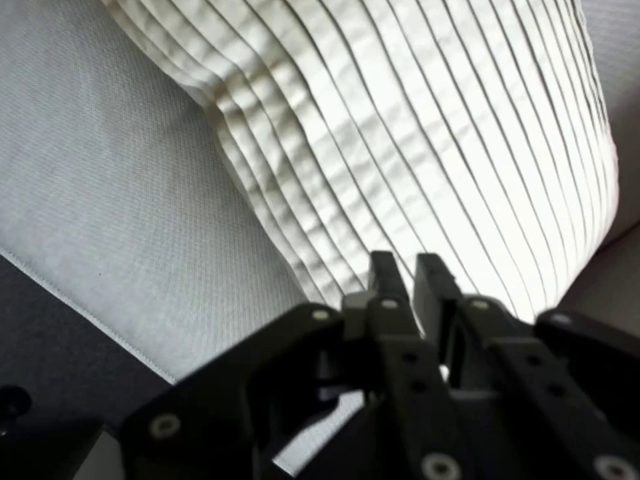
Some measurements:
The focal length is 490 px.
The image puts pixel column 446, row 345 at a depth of 5 inches.
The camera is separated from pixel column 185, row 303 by 16 inches.
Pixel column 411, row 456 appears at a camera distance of 3 inches.
